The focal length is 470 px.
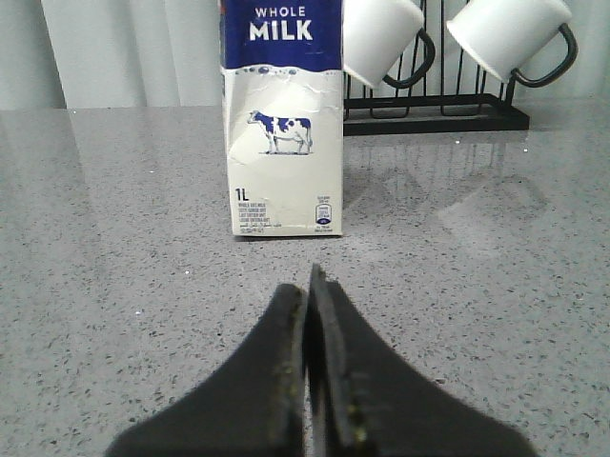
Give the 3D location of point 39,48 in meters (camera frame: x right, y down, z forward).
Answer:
(-0.380, -0.231, 0.679)

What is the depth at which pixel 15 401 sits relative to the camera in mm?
202

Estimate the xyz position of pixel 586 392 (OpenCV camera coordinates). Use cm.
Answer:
(11.6, 7.6, 19.6)

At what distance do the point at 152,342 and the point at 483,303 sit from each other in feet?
0.563

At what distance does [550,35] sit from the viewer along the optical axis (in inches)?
18.52

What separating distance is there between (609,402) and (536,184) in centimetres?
23.8

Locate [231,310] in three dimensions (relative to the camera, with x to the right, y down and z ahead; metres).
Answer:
(-0.040, 0.055, 0.253)

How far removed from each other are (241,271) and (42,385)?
0.382 feet

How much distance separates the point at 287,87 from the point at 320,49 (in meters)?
0.028

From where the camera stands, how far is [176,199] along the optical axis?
1.291ft

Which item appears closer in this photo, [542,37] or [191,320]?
[191,320]

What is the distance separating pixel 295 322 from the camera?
91mm

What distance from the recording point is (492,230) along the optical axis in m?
0.324

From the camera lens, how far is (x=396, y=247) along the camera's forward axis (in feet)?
1.012

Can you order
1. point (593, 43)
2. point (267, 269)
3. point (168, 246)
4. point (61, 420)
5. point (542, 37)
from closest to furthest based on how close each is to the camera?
point (61, 420) < point (267, 269) < point (168, 246) < point (542, 37) < point (593, 43)

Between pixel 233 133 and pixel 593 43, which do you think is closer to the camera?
pixel 233 133

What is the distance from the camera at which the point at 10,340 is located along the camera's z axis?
0.780ft

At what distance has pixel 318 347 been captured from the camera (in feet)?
0.314

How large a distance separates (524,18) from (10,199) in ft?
1.627

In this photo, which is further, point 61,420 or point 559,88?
point 559,88

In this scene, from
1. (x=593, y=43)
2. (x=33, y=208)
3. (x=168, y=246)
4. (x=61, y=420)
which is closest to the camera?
(x=61, y=420)

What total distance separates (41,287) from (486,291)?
25.7 centimetres

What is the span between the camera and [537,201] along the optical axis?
0.365 metres
